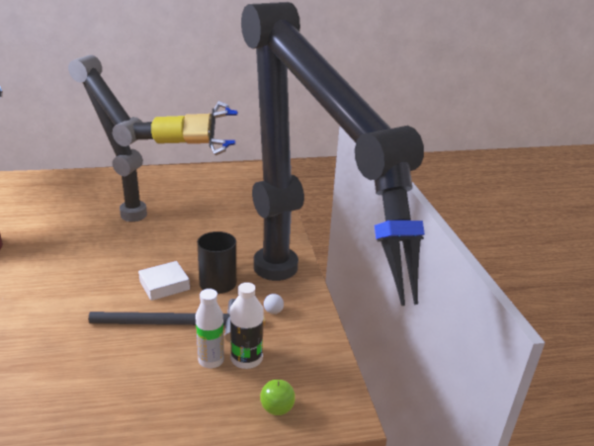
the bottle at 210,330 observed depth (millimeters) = 1017
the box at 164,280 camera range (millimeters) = 1248
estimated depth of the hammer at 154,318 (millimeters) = 1148
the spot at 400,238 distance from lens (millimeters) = 953
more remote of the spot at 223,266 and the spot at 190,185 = spot at 190,185
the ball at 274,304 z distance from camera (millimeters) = 1187
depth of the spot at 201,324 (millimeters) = 1014
